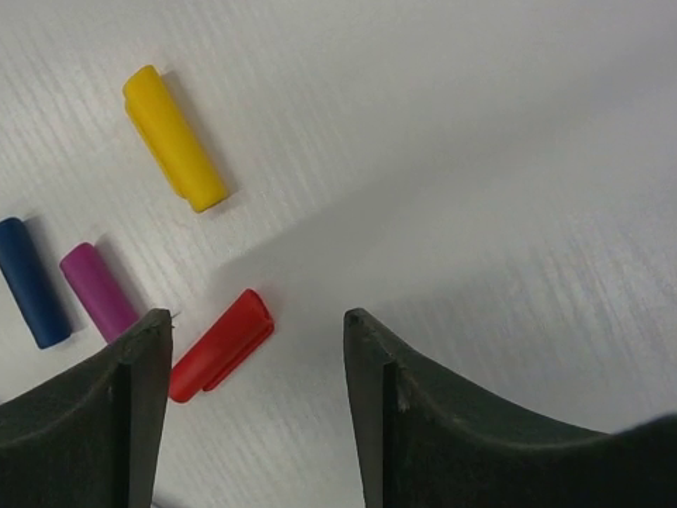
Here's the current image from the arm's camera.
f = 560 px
The length of the blue cap @ (9, 241) is what?
=> about 0.041 meters
How wide is the yellow cap @ (154, 111), so I know how far to open the claw?
=> about 0.013 meters
What's the as-the-crow-flies distance from the blue cap @ (9, 241) to the red cap @ (244, 327)?
=> about 0.077 meters
The blue cap @ (9, 241) — how wide is it in reality?
=> about 0.012 meters
Give the true size of the yellow cap @ (154, 111) along its longest axis.
=> about 0.041 meters
Camera distance of the yellow cap @ (154, 111)?
=> about 0.151 meters
